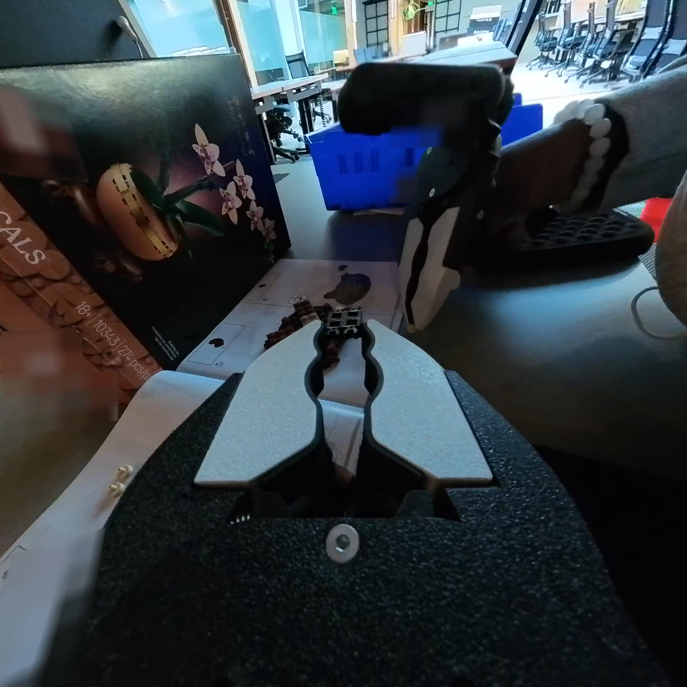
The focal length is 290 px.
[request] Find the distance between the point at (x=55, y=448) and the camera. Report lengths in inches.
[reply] Somewhere near 8.1 inches.
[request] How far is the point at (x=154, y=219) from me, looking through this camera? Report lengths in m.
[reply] Roughly 0.211 meters.
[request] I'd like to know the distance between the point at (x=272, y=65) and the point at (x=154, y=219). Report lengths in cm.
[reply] 576.4 centimeters
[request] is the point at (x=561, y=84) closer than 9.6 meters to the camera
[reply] yes
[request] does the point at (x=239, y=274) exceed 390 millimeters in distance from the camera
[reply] no
